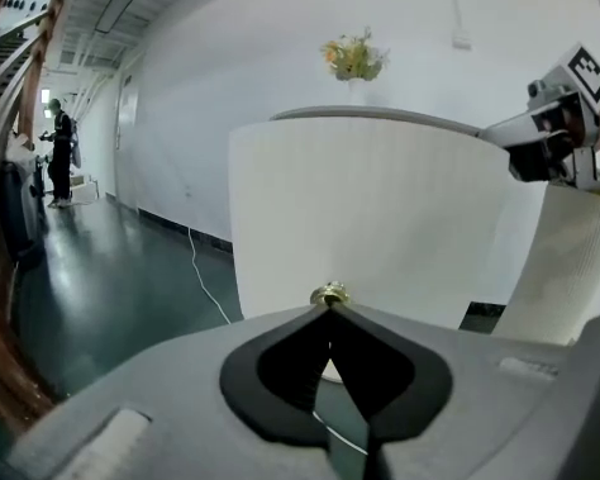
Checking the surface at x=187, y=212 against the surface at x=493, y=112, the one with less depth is the surface at x=493, y=112.
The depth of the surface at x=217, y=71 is 1.00 m.
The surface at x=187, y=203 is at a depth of 1.49 m.
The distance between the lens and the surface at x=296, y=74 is 0.79 m.
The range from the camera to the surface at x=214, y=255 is 1.37 m.
